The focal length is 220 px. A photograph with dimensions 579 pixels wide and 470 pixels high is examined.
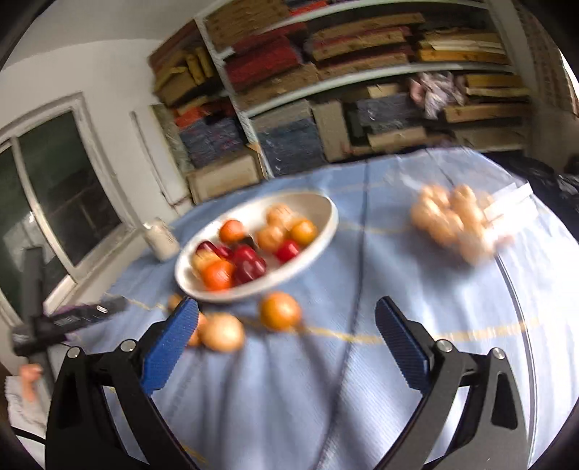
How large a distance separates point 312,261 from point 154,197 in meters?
1.536

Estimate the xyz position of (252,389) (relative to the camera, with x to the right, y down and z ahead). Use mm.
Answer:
(-30, 133, 161)

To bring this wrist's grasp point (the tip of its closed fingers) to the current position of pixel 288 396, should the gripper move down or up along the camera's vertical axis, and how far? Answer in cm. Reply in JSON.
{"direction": "down", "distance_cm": 9.2}

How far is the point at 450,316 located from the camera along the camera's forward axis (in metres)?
0.146

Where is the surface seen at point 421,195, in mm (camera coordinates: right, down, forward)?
(184, -59, 260)

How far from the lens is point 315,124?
4.063ft

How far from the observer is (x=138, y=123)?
4.016 feet

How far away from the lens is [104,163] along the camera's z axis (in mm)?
1081

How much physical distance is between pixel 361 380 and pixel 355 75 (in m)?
1.346

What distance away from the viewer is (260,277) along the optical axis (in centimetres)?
25.9

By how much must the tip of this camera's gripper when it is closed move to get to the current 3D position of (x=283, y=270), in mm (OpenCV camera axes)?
(-5, -2, 107)

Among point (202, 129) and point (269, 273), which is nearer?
point (269, 273)

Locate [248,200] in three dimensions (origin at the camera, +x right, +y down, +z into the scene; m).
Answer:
(-0.107, -0.105, 0.608)

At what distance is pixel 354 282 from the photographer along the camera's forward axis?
0.755ft

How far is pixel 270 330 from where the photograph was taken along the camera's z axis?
0.215 metres

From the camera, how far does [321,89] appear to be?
1.063 meters

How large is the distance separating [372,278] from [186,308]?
19.0 centimetres

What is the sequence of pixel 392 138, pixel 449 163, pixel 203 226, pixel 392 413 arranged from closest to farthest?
1. pixel 392 413
2. pixel 449 163
3. pixel 203 226
4. pixel 392 138

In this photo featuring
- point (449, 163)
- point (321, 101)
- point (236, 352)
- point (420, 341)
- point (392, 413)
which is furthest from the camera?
point (321, 101)

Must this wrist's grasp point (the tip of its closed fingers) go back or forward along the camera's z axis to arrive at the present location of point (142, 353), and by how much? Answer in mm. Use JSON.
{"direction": "back", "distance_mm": 70}

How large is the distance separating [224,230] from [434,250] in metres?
0.318

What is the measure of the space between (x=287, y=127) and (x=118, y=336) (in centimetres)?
137.7

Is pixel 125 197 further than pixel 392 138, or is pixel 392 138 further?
pixel 125 197

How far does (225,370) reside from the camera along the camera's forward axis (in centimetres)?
18.6

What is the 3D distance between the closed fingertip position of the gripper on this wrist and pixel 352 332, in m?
0.091

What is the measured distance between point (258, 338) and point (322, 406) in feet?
0.323

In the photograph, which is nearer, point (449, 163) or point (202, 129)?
point (449, 163)
